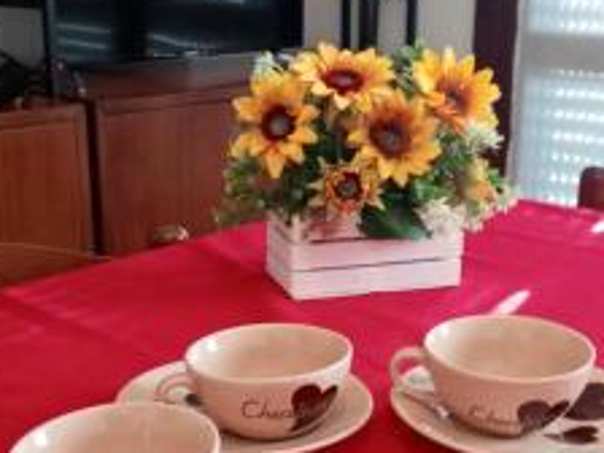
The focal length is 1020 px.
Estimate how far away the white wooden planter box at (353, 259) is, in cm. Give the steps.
Edge pixels: (265, 258), (462, 258)
Physical span ≈ 22.2 cm
Span in the image = 462 - 265 = 197 px
Depth = focal length × physical span / span in the image = 1020 × 22.2 / 197 = 114.9 cm
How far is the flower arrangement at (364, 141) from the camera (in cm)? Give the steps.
Edge pixels: (229, 142), (500, 142)
Physical span ≈ 28.9 cm
Span in the image = 500 - 229 = 271 px
Depth = focal length × physical span / span in the image = 1020 × 28.9 / 271 = 108.8 cm
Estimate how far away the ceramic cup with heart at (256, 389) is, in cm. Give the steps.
Edge pixels: (179, 382), (345, 381)
Physical span ≈ 12.7 cm
Span in the image = √((345 - 179)² + (382 - 381)²) = 166 px
Depth = focal length × physical span / span in the image = 1020 × 12.7 / 166 = 78.0 cm
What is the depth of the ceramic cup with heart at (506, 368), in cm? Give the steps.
Edge pixels: (406, 347), (576, 404)
Physical span ≈ 14.4 cm
Span in the image = √((576 - 406)² + (404 - 347)²) = 179 px
Depth = focal length × physical span / span in the image = 1020 × 14.4 / 179 = 82.1 cm
